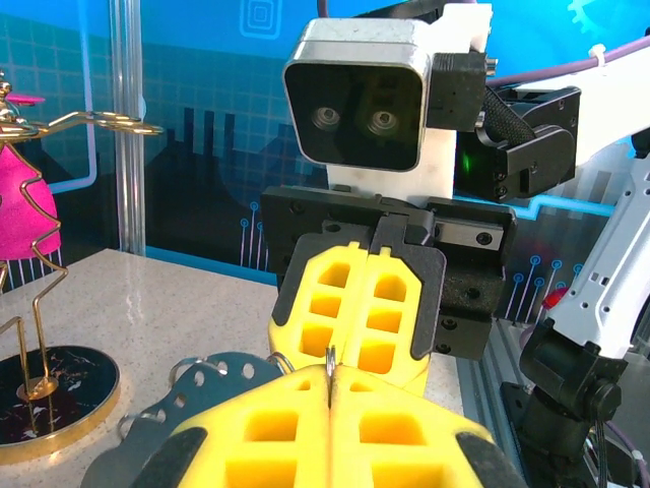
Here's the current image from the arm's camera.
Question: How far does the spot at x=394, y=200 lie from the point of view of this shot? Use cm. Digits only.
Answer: 16.9

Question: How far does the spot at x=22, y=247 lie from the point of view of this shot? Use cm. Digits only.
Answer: 41.7

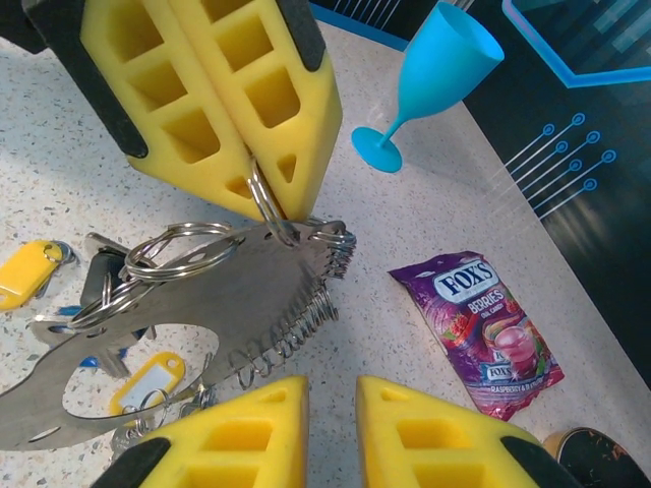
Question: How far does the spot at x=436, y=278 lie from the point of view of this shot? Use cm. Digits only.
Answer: 38.3

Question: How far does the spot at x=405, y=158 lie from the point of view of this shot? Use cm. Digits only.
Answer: 52.4

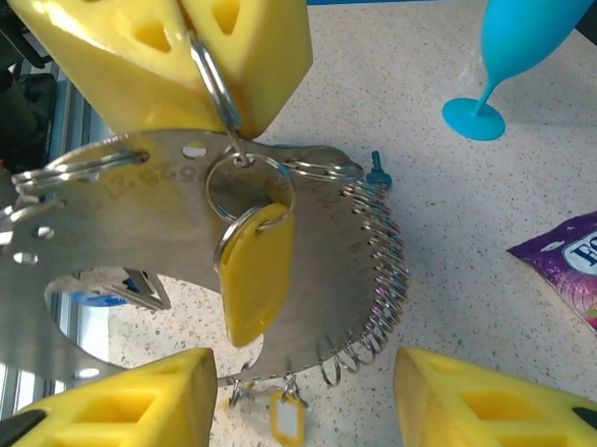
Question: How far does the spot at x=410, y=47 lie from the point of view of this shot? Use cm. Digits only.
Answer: 55.3

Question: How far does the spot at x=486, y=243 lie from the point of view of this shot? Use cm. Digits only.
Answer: 36.4

